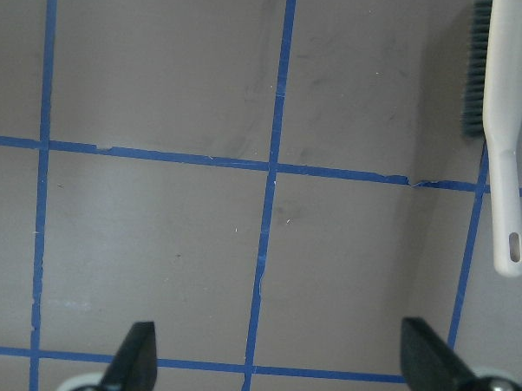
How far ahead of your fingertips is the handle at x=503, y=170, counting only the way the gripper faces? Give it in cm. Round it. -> 24 cm.
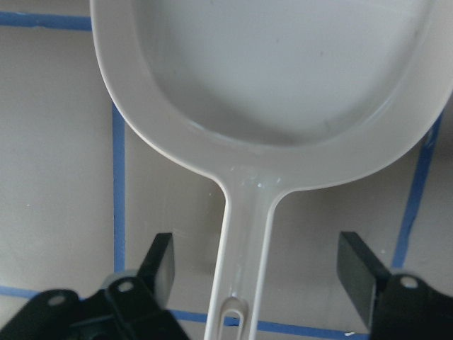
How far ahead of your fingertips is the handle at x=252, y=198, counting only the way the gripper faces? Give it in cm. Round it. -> 6 cm.
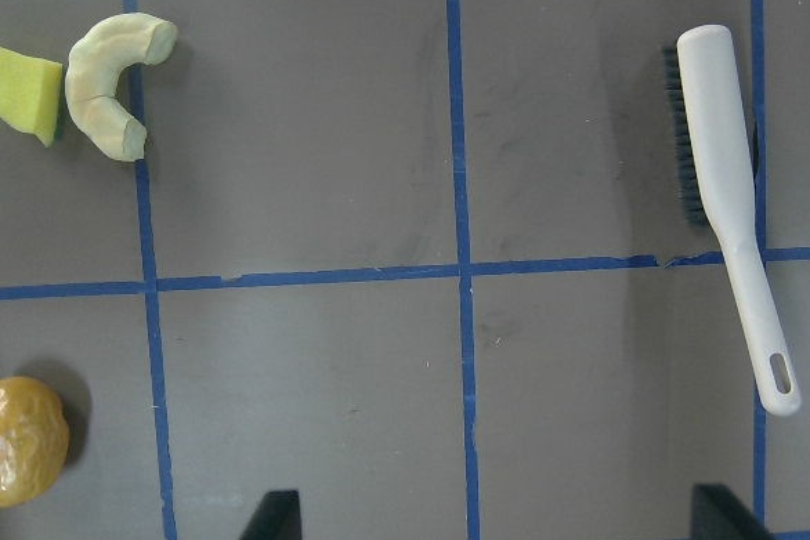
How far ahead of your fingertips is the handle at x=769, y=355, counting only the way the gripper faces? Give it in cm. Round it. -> 29 cm.
